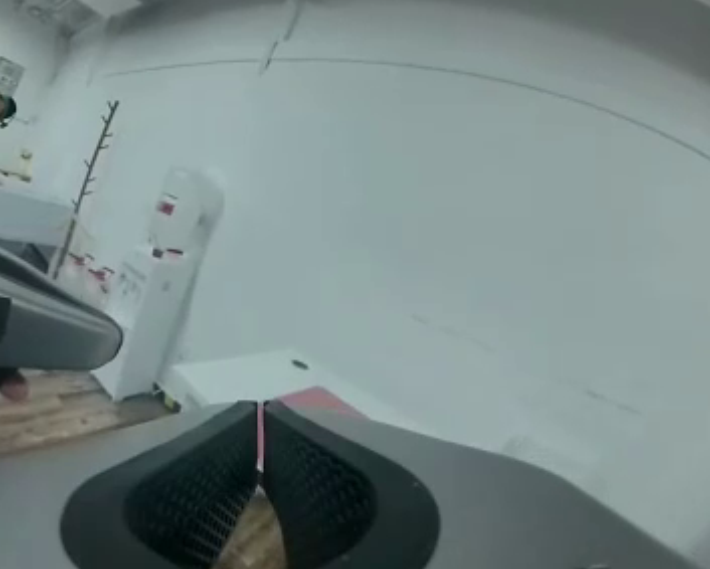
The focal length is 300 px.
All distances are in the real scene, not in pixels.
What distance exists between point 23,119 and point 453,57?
17.888 ft

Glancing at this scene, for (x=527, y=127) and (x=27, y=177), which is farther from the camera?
(x=27, y=177)

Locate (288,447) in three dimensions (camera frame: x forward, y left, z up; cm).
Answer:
(9.4, 2.0, -5.5)

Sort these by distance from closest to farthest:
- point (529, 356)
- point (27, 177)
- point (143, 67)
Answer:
point (529, 356) < point (143, 67) < point (27, 177)

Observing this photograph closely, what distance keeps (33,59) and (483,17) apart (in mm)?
5613

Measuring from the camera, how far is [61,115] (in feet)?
7.218

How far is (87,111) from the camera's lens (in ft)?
6.504

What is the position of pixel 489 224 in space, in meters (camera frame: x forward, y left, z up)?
(1.131, -0.510, 0.214)

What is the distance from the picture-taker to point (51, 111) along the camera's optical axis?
92.43 inches

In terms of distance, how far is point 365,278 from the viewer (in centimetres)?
123.5

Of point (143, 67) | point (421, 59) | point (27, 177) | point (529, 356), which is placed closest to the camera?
point (529, 356)

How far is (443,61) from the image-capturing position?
1.193 meters

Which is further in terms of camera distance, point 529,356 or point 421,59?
point 421,59

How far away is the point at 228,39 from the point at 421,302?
203.8 centimetres

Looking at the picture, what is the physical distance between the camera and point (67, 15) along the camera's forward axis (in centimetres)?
200.0

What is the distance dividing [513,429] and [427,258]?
695 millimetres

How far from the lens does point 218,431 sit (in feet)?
0.283

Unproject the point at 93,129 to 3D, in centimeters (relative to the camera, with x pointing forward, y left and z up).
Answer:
(188.4, 233.9, 141.8)

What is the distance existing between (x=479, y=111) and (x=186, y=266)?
1.538 metres

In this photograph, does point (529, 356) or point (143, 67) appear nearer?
point (529, 356)

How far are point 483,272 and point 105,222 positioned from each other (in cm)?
238.0

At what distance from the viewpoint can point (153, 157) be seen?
161.1 cm

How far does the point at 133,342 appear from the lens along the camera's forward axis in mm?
1195
